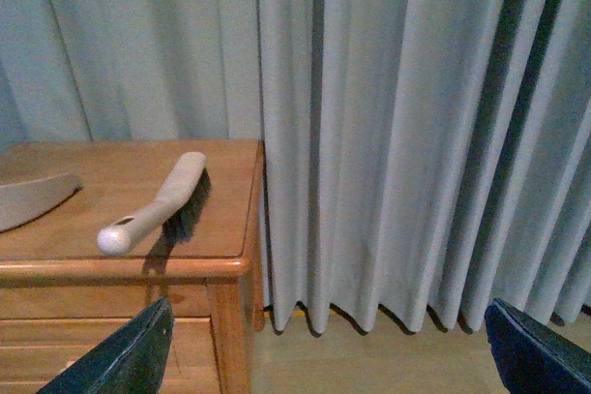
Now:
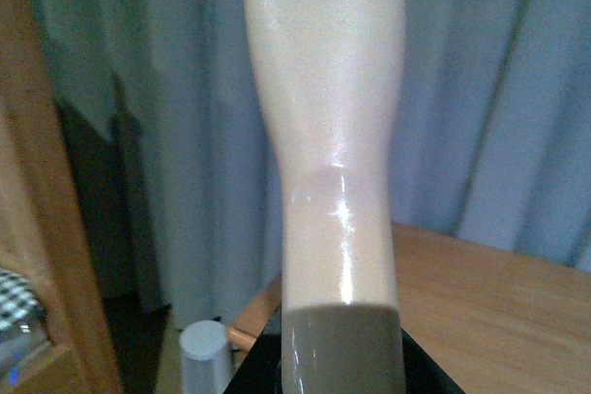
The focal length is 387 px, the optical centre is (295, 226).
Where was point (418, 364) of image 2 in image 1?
on the gripper
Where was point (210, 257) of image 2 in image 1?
hidden
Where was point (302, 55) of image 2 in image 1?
out of view
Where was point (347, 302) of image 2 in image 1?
moved
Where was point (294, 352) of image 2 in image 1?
moved
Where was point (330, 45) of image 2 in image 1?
out of view
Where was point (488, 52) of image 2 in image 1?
out of view
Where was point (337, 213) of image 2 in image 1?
out of view
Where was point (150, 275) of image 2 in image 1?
hidden
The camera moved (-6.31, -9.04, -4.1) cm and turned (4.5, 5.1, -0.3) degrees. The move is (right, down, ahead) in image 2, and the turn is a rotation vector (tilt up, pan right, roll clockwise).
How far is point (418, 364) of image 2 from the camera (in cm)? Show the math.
Match in image 1: it moves with the camera, so can't triangulate
Depth by eye ≈ 7.5 cm
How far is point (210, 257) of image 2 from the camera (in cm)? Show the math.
Match in image 1: hidden, so can't triangulate
Depth by eye ≈ 86.2 cm
